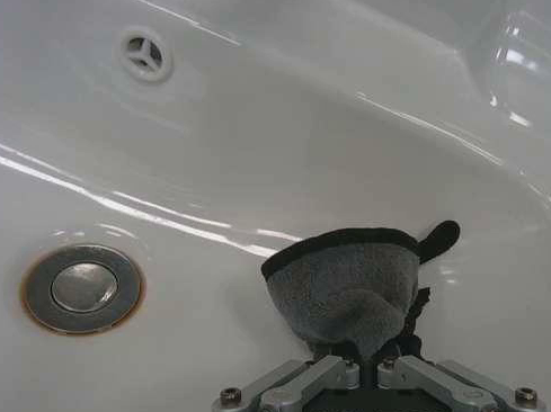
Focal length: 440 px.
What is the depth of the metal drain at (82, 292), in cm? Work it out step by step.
Actual size ≈ 5.1 cm
Endpoints: (82, 244), (82, 332)
Size in the image = 332 - 244 = 88 px
Depth = focal length * actual size / size in the image = 440 * 5.1 / 88 = 25.5 cm
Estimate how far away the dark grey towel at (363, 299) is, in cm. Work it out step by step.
Actual size ≈ 6.1 cm
Endpoints: (358, 228), (368, 360)
Size in the image = sqrt((368 - 358)^2 + (360 - 228)^2) = 132 px
Depth = focal length * actual size / size in the image = 440 * 6.1 / 132 = 20.3 cm
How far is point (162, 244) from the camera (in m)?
0.262
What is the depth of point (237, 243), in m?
0.269
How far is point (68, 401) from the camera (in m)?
0.213
